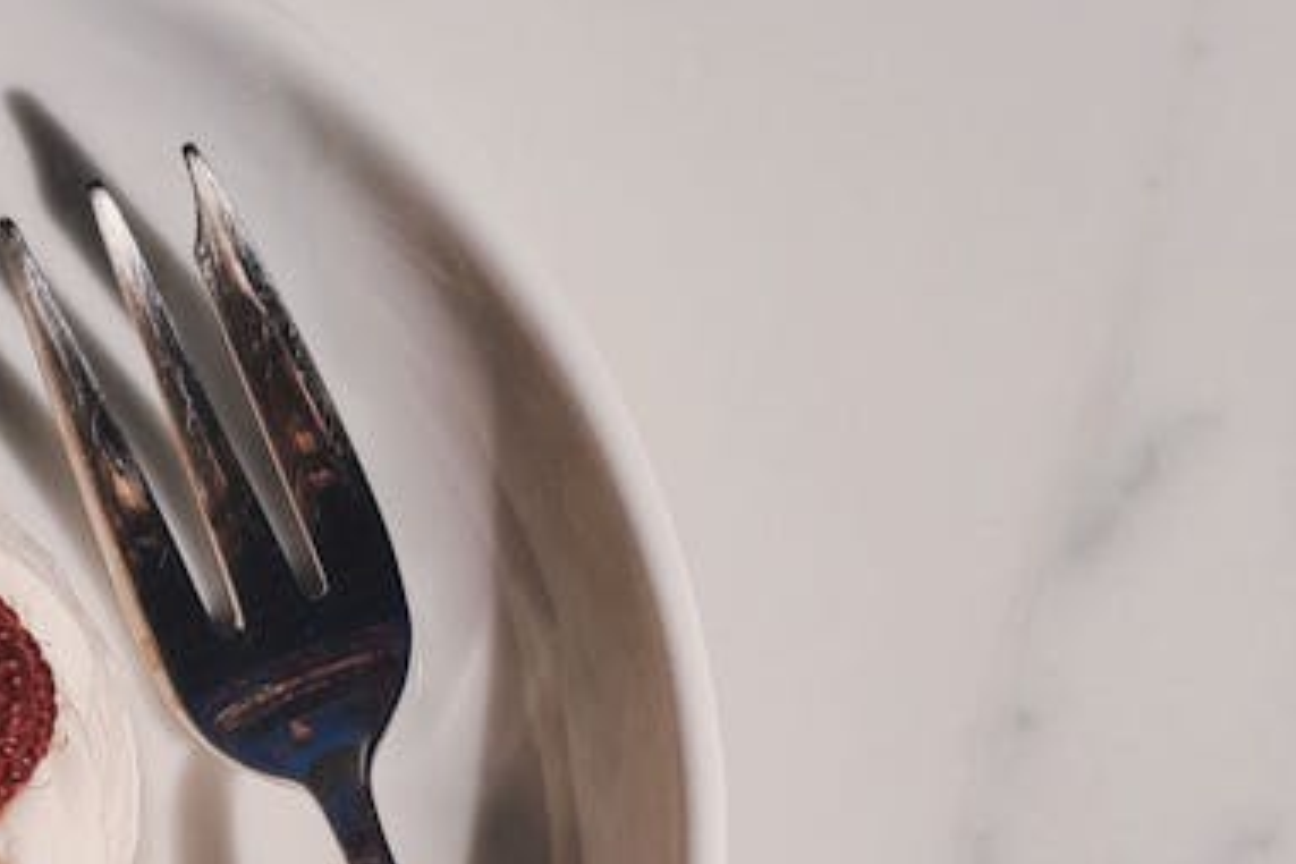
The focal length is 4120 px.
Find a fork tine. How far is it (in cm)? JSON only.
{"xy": [110, 477], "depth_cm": 33.9}
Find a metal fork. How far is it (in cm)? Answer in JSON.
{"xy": [328, 733], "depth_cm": 34.0}
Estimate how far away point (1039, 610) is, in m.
0.36
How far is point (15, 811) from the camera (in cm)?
32.8
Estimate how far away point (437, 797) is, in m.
0.35
